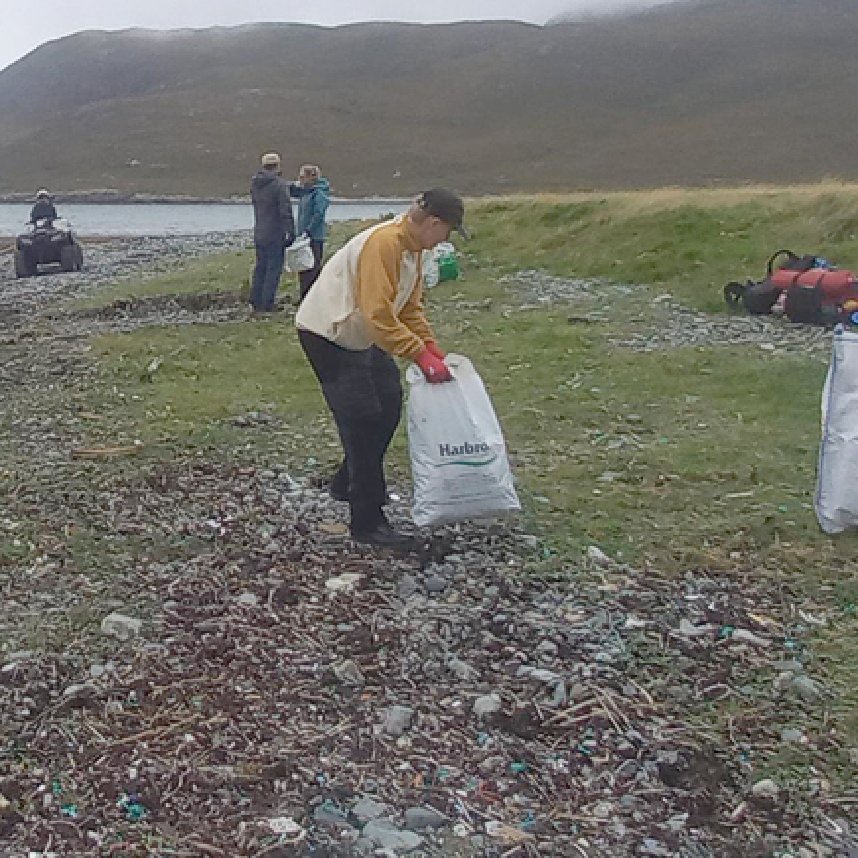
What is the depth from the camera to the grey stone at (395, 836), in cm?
364.1
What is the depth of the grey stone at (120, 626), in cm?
517.2
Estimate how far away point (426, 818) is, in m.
3.75
